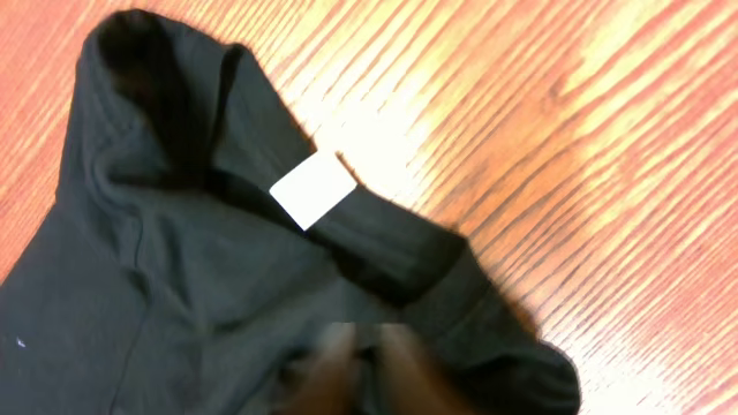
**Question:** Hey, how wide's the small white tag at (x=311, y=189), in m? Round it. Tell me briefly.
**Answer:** Roughly 0.04 m.

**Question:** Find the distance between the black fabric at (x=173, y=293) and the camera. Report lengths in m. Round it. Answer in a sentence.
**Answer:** That's 0.20 m.

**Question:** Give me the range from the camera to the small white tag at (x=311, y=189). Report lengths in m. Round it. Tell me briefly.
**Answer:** Depth: 0.20 m.

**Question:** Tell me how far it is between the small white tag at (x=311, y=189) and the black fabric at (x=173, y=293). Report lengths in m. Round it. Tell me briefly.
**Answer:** 0.10 m or so.

